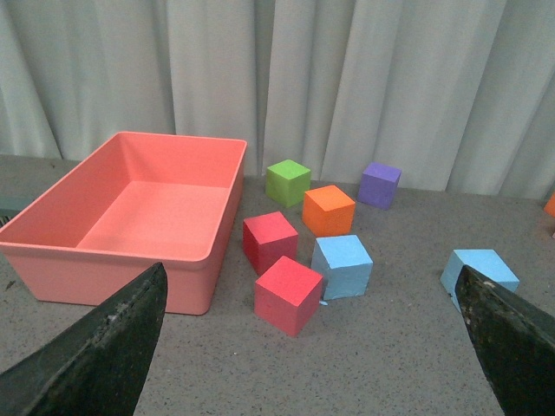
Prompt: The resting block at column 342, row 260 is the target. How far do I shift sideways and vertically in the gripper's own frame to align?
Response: Move the gripper 75 mm to the right and 202 mm down.

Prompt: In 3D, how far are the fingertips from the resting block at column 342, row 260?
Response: 348 mm away.

